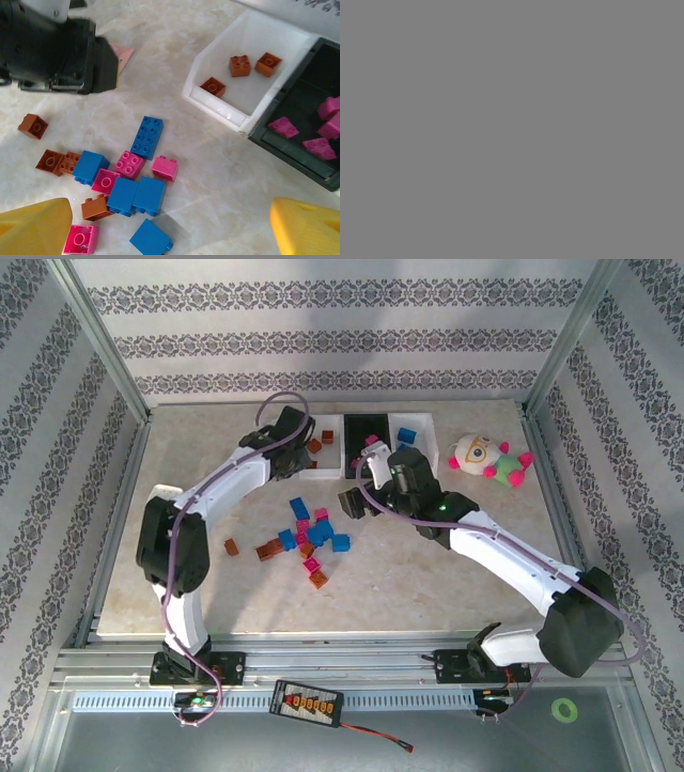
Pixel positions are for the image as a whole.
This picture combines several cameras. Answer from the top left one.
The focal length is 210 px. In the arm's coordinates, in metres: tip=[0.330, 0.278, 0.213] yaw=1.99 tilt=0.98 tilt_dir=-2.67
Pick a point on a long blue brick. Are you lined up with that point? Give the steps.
Long blue brick: pixel (147, 137)
Going straight down, the gripper lands at: (184, 236)
Offset right in the picture: about -0.049 m
Offset up in the picture: about 0.131 m
Picture right, in the arm's axes = (cos(yaw), sin(yaw)) = (cos(1.99), sin(1.99)) = (-0.407, 0.913)
Picture up, in the arm's axes = (-sin(yaw), cos(yaw)) = (-0.913, -0.407)
Move = offset right * picture right + offset up * picture up = -0.049 * (-0.407, 0.913) + 0.131 * (-0.913, -0.407) = (-0.100, -0.098) m
New position = tip + move = (0.330, 0.278) + (-0.100, -0.098) = (0.230, 0.180) m
Length of the move = sqrt((-0.100)^2 + (-0.098)^2) = 0.140 m
Lined up (within 0.02 m)? 0.140 >= 0.02, so no
